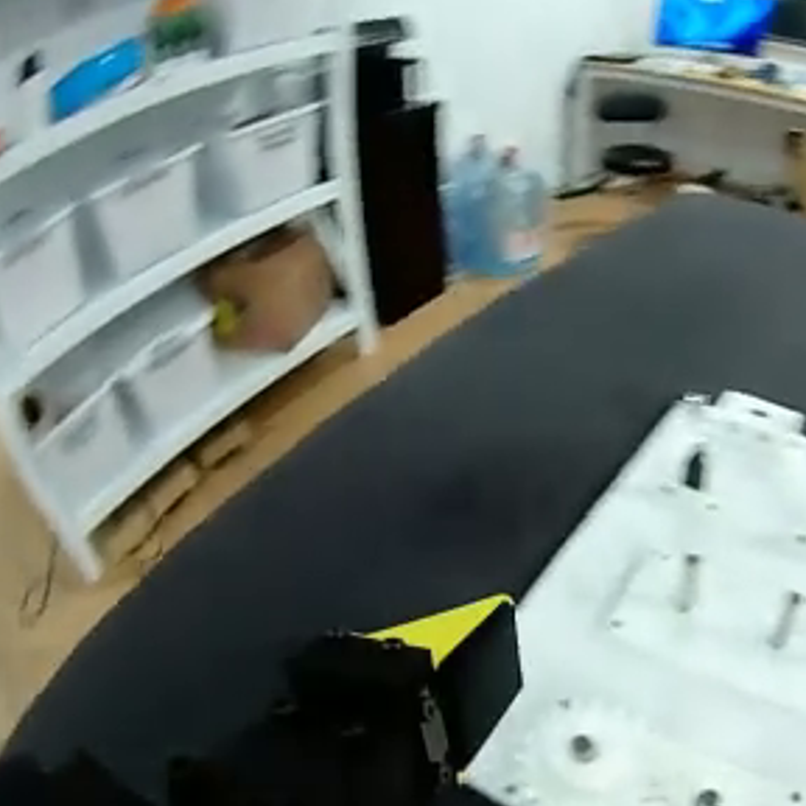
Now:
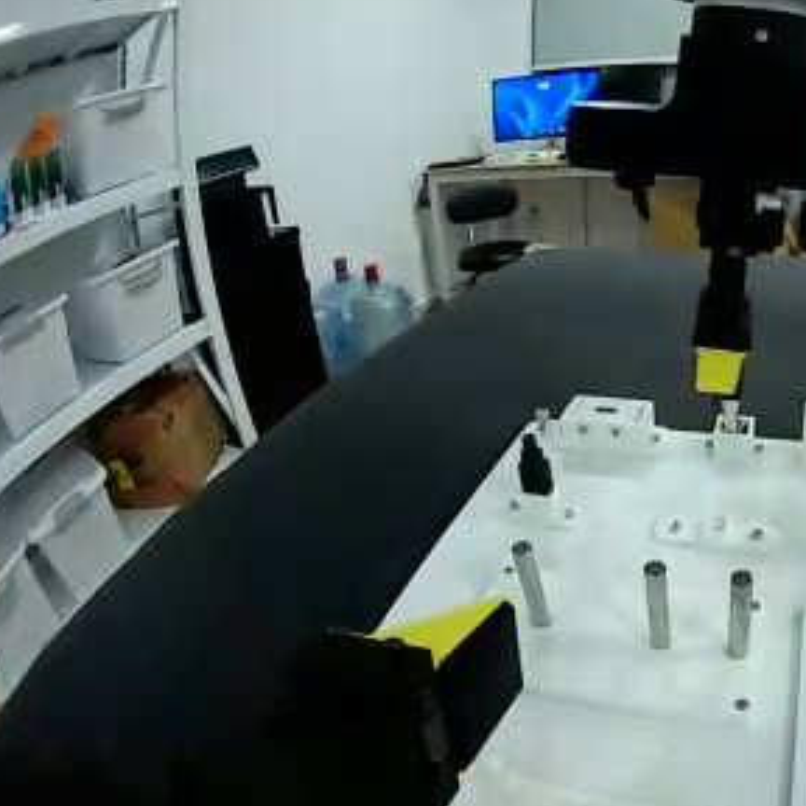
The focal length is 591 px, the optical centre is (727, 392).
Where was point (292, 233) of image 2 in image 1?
[433, 108]
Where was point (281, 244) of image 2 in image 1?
[419, 117]
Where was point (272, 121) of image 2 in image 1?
out of view
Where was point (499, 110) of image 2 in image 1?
[662, 15]
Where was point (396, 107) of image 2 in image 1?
out of view
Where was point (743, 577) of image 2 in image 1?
out of view
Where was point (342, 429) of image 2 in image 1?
[500, 365]
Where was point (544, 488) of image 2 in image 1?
[700, 484]
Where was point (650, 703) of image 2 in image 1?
[761, 691]
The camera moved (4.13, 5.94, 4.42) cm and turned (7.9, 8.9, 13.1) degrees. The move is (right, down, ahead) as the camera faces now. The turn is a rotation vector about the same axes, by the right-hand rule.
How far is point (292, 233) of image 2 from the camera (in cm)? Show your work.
Match in image 1: (433, 108)
Lens distortion: too large to triangulate
Estimated depth ≈ 136.1 cm
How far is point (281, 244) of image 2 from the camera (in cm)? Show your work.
Match in image 1: (419, 117)
Lens distortion: too large to triangulate
Estimated depth ≈ 132.7 cm
